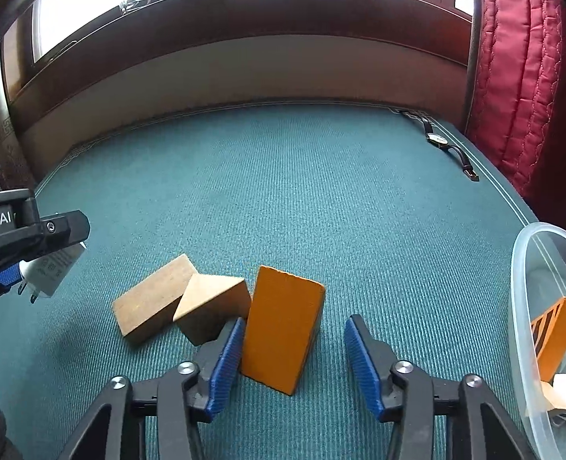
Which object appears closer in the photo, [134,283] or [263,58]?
[134,283]

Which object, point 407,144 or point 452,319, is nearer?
point 452,319

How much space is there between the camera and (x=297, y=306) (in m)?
0.098

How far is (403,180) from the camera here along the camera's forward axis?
211 mm

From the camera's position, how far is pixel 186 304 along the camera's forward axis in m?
0.101

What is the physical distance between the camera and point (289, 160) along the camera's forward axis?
235 millimetres

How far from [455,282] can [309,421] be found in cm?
12.7

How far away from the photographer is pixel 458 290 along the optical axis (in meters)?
0.129

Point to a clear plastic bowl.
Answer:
(535, 279)

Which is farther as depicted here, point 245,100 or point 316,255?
point 245,100

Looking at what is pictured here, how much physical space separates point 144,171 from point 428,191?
0.298 metres

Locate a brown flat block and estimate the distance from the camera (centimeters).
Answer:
[154, 299], 12.1 centimeters

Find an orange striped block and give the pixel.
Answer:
(553,337)

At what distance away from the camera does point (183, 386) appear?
6.2cm

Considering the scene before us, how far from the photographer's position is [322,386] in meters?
0.100

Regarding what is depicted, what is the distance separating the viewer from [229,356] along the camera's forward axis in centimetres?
8.7

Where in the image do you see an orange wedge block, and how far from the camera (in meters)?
(280,327), 0.100 meters

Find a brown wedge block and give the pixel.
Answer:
[212, 307]

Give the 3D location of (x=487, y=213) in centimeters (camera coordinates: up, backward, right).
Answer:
(2.3, -18.0, 19.9)

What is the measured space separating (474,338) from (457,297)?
0.100ft

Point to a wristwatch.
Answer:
(443,143)

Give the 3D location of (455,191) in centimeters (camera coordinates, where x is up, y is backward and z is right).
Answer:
(4.4, -20.2, 17.2)

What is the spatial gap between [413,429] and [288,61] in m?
0.453
